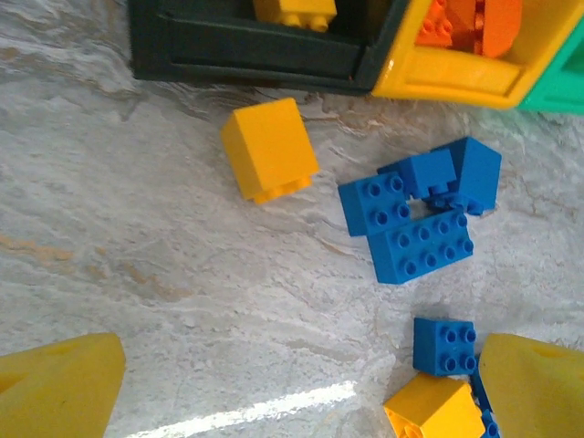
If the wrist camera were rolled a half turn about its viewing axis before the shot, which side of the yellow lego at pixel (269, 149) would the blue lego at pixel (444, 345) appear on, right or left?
left
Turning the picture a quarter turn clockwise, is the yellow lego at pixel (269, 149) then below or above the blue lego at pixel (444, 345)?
above
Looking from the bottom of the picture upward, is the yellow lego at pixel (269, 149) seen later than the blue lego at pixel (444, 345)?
yes
